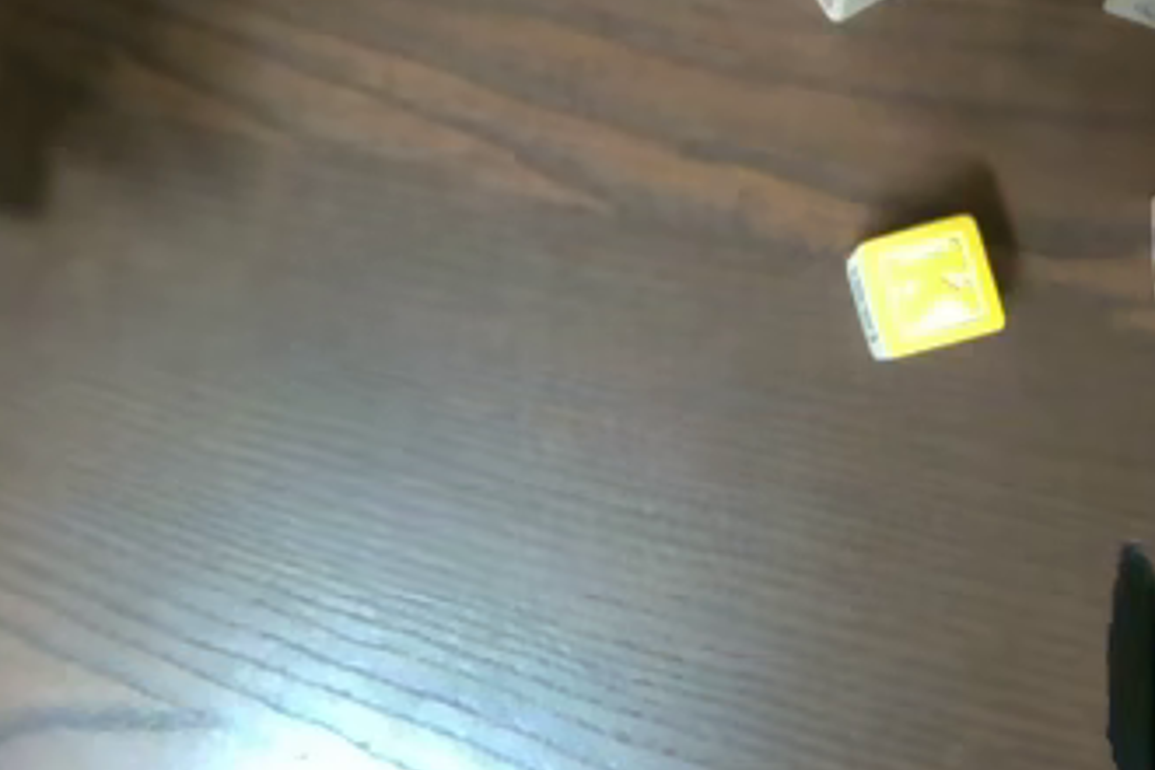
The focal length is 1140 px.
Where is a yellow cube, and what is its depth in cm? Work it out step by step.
Pixel: (925, 285)
Endpoints: (855, 308), (990, 270)
Size in pixels = √((990 - 855)² + (308 - 270)²) = 140 px
Actual size ≈ 3.4 cm
Depth = focal length · actual size / size in pixels = 1140 · 3.4 / 140 = 27.7 cm
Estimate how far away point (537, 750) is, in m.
0.33
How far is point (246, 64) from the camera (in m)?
0.36
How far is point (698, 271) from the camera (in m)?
0.33
